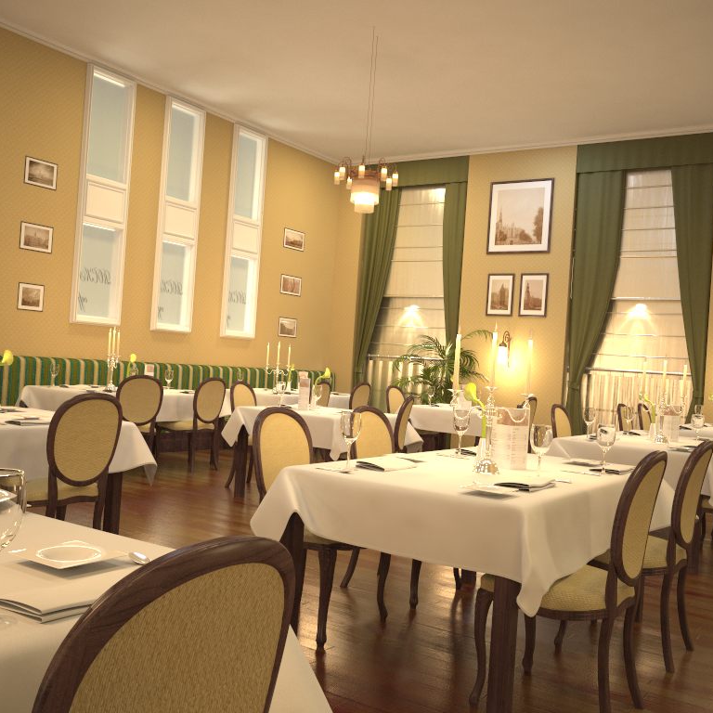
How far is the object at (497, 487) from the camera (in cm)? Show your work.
Opposite edges: (472, 485), (517, 491)
Actual size ≈ 16.8 cm
Apparent size = √((517 - 472)² + (491 - 485)²) = 45 px
Focal length ≈ 820 px
Distance = focal length × actual size / apparent size = 820 × 16.8 / 45 = 306.1 cm
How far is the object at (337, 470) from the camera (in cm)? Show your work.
Opposite edges: (315, 468), (354, 471)
Actual size ≈ 15.3 cm
Apparent size = √((354 - 315)² + (471 - 468)²) = 39 px
Distance = focal length × actual size / apparent size = 820 × 15.3 / 39 = 321.7 cm
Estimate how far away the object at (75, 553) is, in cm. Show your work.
Opposite edges: (10, 552), (126, 555)
Actual size ≈ 22.6 cm
Apparent size = √((126 - 10)² + (555 - 552)²) = 116 px
Distance = focal length × actual size / apparent size = 820 × 22.6 / 116 = 159.8 cm
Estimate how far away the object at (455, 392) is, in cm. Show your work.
Opposite edges: (456, 372), (455, 407)
Actual size ≈ 39.4 cm
Apparent size = √((456 - 455)² + (407 - 372)²) = 35 px
Distance = focal length × actual size / apparent size = 820 × 39.4 / 35 = 923.1 cm
